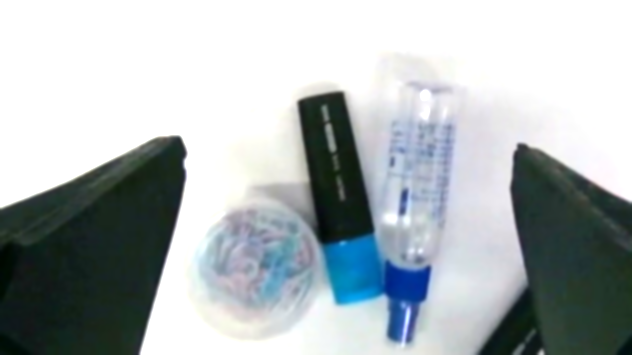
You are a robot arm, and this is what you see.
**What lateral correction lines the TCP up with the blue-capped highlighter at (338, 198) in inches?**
left by 0.4 inches

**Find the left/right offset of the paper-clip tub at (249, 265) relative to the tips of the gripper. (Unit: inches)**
left by 1.8 inches

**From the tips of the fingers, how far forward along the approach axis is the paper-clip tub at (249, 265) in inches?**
about 1.0 inches

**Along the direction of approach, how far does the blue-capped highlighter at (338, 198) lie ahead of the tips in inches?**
about 2.6 inches

